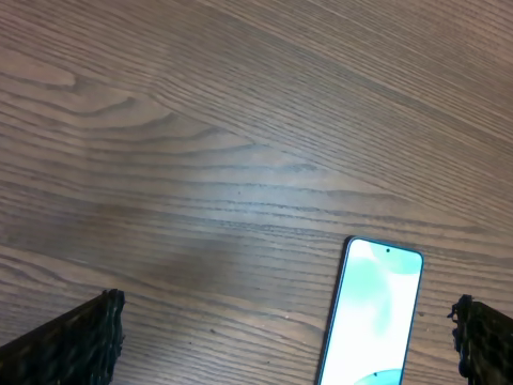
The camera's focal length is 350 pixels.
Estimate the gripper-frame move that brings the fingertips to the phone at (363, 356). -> right 5.8 cm, then down 17.5 cm, then forward 12.7 cm
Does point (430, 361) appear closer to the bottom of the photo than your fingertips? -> yes
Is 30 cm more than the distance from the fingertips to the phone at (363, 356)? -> yes
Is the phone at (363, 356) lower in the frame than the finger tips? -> yes
